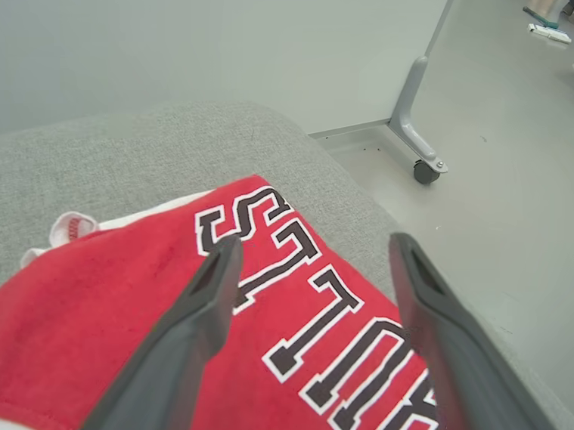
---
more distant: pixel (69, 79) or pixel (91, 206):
pixel (69, 79)
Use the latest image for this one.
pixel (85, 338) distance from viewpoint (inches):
5.5
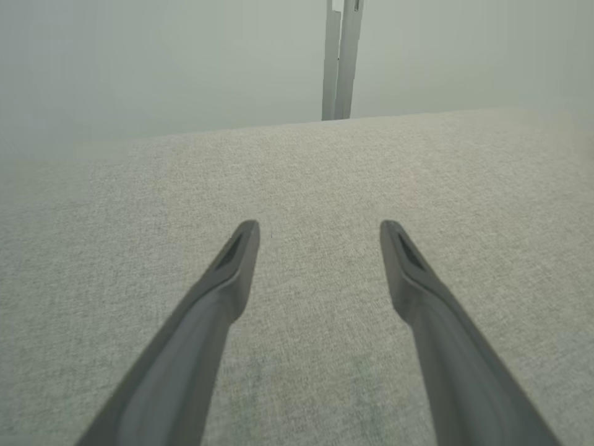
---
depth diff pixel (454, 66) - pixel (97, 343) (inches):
21.2
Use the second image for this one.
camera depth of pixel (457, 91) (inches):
28.6
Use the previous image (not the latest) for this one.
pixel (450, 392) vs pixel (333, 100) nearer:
pixel (450, 392)
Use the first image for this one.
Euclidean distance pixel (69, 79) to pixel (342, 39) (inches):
19.1
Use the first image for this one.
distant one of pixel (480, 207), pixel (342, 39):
pixel (480, 207)
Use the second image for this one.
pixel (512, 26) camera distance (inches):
25.8
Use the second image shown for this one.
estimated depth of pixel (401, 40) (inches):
24.3
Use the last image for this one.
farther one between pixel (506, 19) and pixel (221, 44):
pixel (506, 19)
